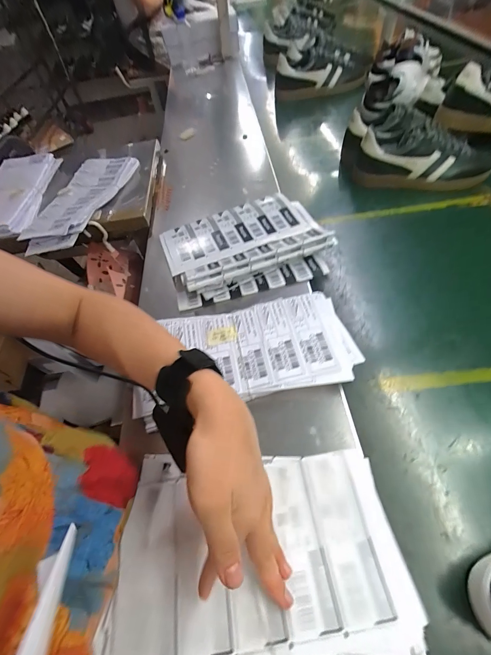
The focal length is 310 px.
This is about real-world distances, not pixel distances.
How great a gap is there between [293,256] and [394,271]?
176 mm

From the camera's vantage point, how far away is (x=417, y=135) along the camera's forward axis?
1.823 feet

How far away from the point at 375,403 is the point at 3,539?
36.2cm

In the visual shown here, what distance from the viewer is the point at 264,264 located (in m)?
0.463

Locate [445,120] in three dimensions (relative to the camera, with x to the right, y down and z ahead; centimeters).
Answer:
(41.7, -43.3, 63.8)

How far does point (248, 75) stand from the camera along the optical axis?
53.38 inches

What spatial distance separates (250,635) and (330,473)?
141 millimetres

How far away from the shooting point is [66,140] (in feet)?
6.754

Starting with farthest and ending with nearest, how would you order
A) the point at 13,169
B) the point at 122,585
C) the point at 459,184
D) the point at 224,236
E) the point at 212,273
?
the point at 13,169
the point at 459,184
the point at 224,236
the point at 212,273
the point at 122,585

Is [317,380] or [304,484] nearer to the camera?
[304,484]

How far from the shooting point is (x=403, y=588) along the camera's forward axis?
0.250 meters

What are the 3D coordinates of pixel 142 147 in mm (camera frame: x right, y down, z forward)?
(-240, -422, 716)

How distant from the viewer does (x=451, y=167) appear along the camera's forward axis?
576mm

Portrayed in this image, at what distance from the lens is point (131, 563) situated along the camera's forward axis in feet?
0.913

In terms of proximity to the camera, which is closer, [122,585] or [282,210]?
[122,585]

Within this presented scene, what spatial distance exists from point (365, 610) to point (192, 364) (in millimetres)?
238

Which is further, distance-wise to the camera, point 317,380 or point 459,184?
point 459,184

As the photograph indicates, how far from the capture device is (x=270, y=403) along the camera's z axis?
0.374 meters

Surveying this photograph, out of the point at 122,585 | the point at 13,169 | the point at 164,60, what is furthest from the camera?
the point at 164,60

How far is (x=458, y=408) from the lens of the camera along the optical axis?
1.211 feet

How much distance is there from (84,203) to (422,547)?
715 millimetres

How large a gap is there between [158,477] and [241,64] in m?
1.527

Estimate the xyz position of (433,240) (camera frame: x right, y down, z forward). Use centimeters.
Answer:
(31.8, -14.7, 51.6)
